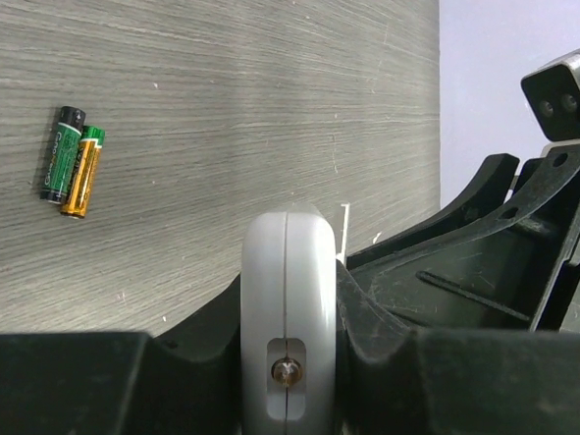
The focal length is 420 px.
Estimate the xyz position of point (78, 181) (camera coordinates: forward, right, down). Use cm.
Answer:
(19.2, -9.5, -1.6)

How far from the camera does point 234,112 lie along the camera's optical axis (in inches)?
11.33

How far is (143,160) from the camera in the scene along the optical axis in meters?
0.230

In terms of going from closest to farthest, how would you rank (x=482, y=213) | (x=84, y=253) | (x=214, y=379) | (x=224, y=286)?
(x=214, y=379), (x=84, y=253), (x=482, y=213), (x=224, y=286)

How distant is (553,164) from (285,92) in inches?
8.26

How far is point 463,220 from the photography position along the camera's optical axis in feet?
0.737

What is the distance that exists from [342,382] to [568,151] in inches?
6.26

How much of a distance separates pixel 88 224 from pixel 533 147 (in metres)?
0.667

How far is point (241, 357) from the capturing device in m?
0.071

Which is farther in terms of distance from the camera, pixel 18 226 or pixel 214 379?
pixel 18 226

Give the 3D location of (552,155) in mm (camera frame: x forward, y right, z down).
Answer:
(184, 117, -28)

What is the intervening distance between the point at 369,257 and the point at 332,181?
0.633 ft

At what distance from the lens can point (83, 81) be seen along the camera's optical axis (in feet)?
0.657

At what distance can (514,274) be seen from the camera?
182 millimetres

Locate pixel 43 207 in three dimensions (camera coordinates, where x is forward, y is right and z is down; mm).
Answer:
(188, -108, -4)

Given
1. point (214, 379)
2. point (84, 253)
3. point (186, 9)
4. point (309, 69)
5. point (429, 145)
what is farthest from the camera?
point (429, 145)

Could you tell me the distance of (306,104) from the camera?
362 millimetres

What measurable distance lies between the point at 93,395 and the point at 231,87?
0.893 ft

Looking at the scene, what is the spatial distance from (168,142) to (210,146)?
0.033 m

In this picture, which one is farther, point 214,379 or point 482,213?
point 482,213

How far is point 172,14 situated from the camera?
241mm

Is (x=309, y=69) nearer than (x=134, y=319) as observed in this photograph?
No

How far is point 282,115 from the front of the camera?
0.333 metres
